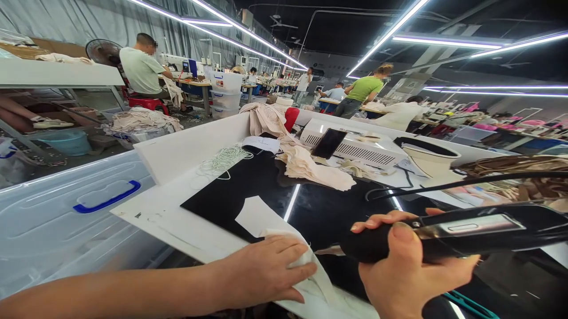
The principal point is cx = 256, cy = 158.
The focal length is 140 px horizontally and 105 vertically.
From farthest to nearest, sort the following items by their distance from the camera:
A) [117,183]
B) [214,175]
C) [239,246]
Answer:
[117,183]
[214,175]
[239,246]

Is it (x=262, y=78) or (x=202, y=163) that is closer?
(x=202, y=163)

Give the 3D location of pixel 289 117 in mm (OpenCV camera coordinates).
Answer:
(162, -270, 675)

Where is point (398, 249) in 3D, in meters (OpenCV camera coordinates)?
(0.129, 0.109, 0.124)

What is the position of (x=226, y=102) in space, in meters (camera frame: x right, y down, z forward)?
(-0.504, -1.284, 2.332)

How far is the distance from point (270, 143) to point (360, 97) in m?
2.635

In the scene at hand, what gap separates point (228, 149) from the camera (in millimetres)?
495

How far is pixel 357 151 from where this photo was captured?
0.572 m

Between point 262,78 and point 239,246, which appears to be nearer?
point 239,246

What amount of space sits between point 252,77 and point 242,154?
3.584 meters

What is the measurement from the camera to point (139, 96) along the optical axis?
212.9 cm

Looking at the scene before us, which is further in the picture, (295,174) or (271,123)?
(271,123)

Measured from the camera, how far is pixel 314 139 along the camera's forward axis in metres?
0.605

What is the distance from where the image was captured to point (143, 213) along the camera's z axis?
26.9cm

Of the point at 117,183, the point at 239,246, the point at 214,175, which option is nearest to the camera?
the point at 239,246

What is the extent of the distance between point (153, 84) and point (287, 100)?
1938 mm

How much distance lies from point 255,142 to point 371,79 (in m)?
2.457

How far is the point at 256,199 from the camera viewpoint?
0.323 m

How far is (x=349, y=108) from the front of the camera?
2264 mm

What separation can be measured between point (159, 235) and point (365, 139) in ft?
2.473

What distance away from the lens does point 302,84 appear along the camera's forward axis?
175.87 inches

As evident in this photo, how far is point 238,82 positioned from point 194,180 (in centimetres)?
263.9

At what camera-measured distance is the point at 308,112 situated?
77.5 cm
